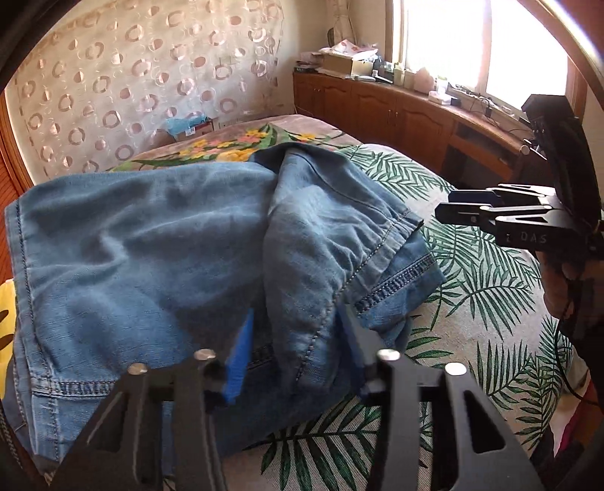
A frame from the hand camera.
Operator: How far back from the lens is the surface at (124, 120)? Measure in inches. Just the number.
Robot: 44.6
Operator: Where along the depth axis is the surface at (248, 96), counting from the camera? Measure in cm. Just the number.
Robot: 154.0
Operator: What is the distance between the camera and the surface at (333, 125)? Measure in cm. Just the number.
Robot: 158.9
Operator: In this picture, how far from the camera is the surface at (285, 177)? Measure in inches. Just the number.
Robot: 6.6
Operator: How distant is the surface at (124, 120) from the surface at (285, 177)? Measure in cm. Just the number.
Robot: 181.5
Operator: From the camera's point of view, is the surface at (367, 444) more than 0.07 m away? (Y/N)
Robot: Y.
